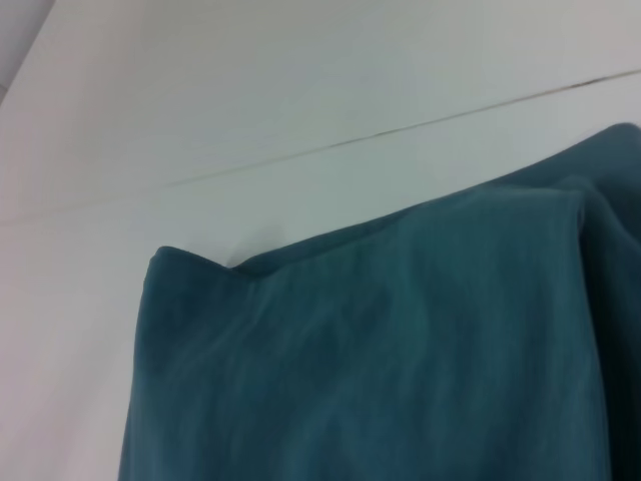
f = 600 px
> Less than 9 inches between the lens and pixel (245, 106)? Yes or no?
No.
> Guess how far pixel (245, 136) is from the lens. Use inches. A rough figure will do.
Pixel (245, 136) sits about 17 inches away.
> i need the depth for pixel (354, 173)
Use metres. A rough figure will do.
Pixel (354, 173) sits about 0.35 metres away.
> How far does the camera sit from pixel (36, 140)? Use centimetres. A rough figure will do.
I'd say 64 centimetres.
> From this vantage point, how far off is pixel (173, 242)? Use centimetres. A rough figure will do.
Depth: 42 centimetres.
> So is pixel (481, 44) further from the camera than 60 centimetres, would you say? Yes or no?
No.
